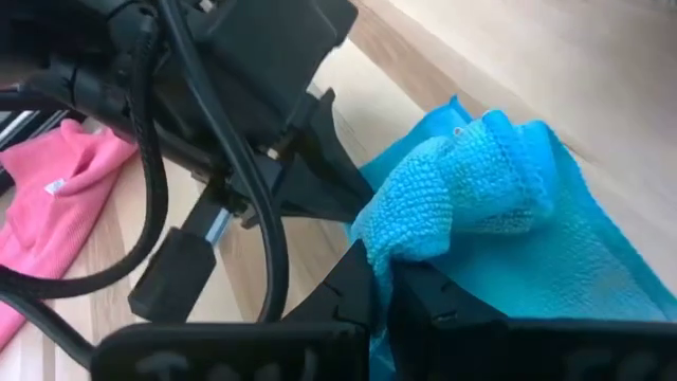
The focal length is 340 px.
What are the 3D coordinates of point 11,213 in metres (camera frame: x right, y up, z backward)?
(-0.366, -0.023, -0.379)

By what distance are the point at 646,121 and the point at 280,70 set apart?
180 mm

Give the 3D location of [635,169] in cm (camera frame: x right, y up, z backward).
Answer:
(14.1, 1.1, -16.2)

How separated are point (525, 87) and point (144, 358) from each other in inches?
8.82

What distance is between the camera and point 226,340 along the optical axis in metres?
0.035

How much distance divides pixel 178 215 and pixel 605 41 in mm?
316

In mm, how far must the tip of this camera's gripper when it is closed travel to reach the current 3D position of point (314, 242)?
115

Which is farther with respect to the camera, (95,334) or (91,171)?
(91,171)

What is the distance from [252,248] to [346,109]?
12.0 centimetres

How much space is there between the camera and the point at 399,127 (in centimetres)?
22.6

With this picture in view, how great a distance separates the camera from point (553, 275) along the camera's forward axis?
0.150 m

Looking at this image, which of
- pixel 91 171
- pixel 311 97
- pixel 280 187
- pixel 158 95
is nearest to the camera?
pixel 158 95

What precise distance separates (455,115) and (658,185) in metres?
0.102

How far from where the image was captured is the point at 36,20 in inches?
4.19

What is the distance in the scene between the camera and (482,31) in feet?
0.747

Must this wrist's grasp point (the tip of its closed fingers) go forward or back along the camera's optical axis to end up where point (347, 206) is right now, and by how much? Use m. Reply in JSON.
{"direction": "forward", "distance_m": 0.074}

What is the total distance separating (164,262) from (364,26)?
0.236 meters

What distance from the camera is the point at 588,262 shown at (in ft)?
0.477

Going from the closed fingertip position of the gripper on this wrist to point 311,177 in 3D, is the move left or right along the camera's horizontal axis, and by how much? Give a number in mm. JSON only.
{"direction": "left", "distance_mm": 25}

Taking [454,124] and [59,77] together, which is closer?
[59,77]

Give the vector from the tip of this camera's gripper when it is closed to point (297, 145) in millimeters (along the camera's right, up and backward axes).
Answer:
(-32, 42, -65)

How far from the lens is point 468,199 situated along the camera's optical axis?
10.5 centimetres

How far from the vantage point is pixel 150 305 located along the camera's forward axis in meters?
0.118

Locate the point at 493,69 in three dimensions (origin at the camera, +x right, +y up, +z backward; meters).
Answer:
(0.096, 0.077, -0.214)

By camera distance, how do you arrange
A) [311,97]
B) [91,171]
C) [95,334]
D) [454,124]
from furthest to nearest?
1. [91,171]
2. [95,334]
3. [454,124]
4. [311,97]

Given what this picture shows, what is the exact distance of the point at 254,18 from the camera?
103 millimetres

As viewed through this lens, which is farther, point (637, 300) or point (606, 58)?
point (606, 58)
